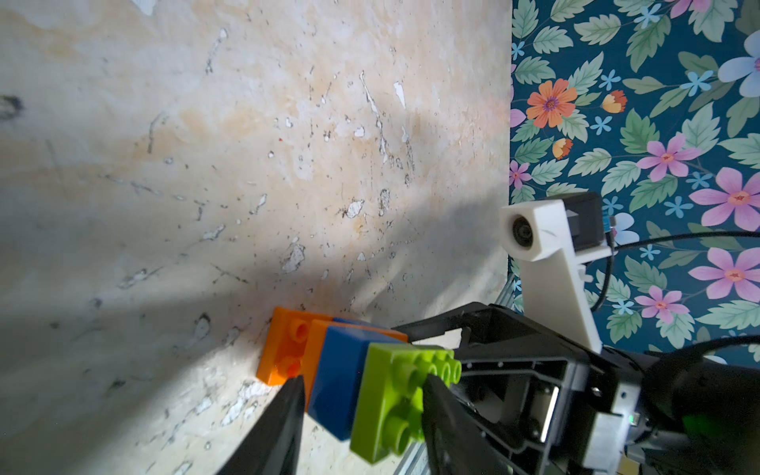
Aiming the tool tip at the blue brick at column 346, row 342 without moving forward requires 7 millimetres to the left and 16 millimetres up.
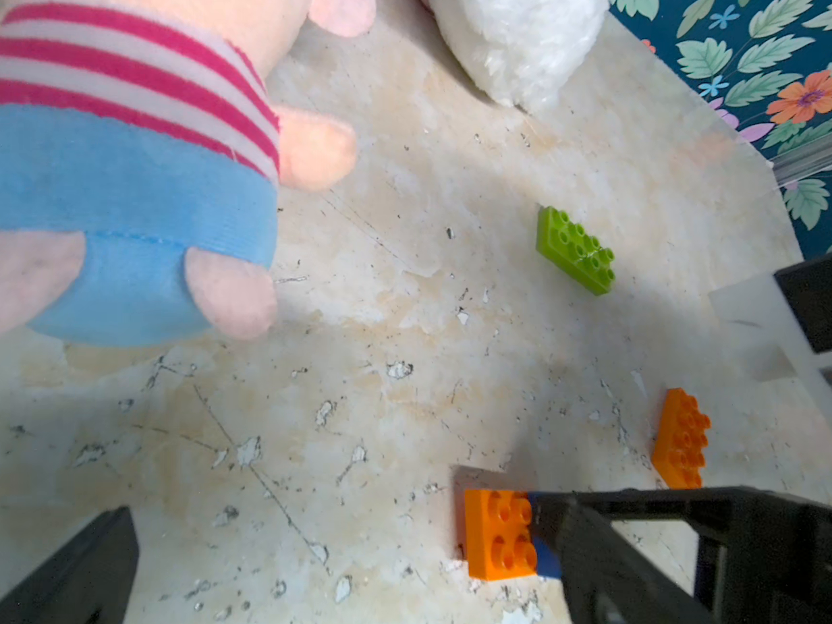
Aiming the tool tip at the orange brick at column 501, row 550 without moving forward requires 61 millimetres to the right and 91 millimetres down.
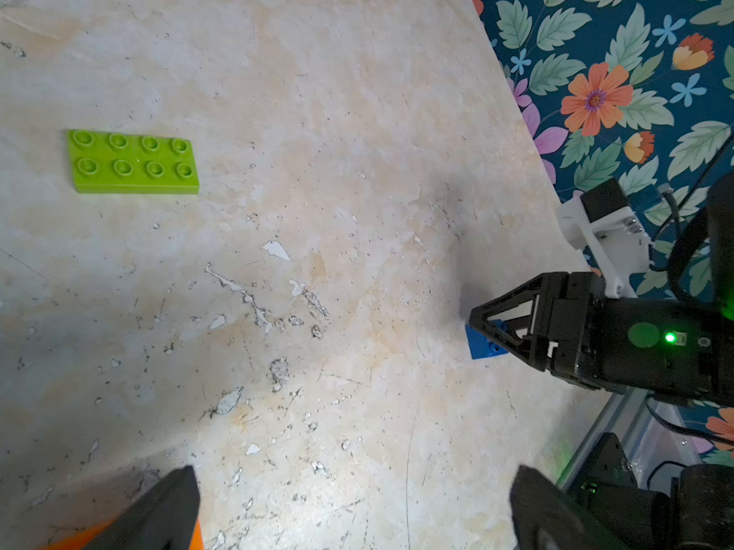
Aiming the tool tip at the green brick without moving forward requires 138 millimetres to the left and 66 millimetres up.
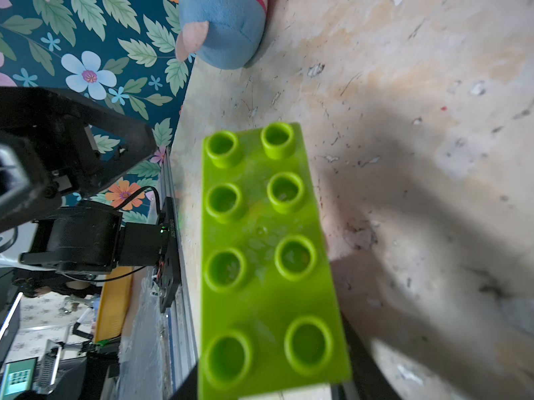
Aiming the tool tip at the green brick without moving forward requires 8 millimetres to the left and 42 millimetres up.
